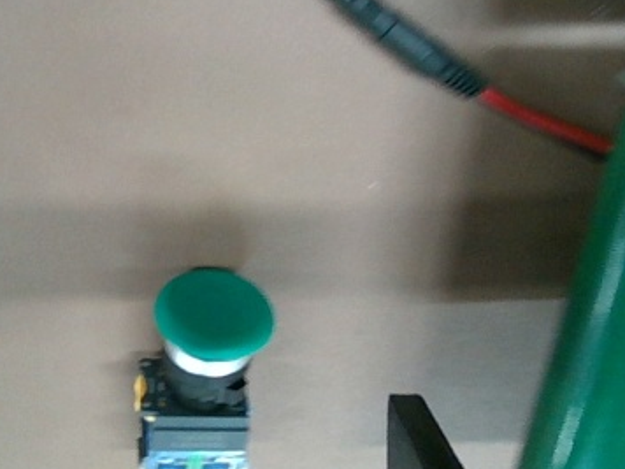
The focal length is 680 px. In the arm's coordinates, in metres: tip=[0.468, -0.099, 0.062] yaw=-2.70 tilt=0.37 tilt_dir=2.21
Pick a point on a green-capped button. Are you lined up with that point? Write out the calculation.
Green-capped button: at (215, 315)
Spot straight below the gripper: (185, 248)
Error right in the image ≈ 0.008 m
Error up in the image ≈ -0.011 m
Image right, in the arm's axes = (cos(yaw), sin(yaw)) = (cos(-2.70), sin(-2.70)) = (-0.904, -0.427)
Image up, in the arm's axes = (-sin(yaw), cos(yaw)) = (0.427, -0.904)
Move = error right × image right + error up × image up = 0.008 × (-0.904, -0.427) + (-0.011) × (0.427, -0.904) = (-0.012, 0.007) m
Goal = tip + move = (0.468, -0.099) + (-0.012, 0.007) = (0.456, -0.092) m
Length of the move = √((-0.012)² + 0.007²) = 0.014 m
Lined up (within 0.02 m)? 0.014 < 0.02, so yes
